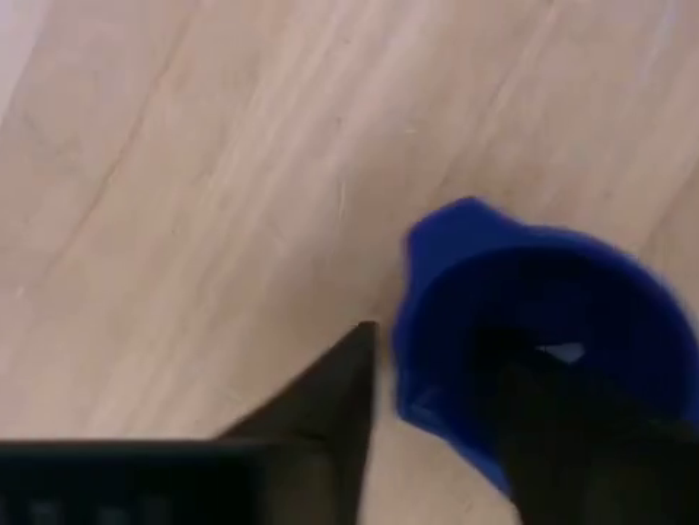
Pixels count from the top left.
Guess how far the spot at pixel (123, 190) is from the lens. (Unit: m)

The spot at pixel (123, 190) sits about 0.110 meters away.

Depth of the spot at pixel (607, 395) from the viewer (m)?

0.067 meters or so.

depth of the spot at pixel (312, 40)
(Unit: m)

I'd say 0.102 meters.

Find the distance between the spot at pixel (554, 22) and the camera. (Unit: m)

I'd estimate 0.096 meters.

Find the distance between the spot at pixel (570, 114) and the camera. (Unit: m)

0.098 meters from the camera.

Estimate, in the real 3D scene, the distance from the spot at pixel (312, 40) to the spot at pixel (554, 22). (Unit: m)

Estimated: 0.051 meters.

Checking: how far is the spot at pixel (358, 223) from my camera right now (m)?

0.106 meters.

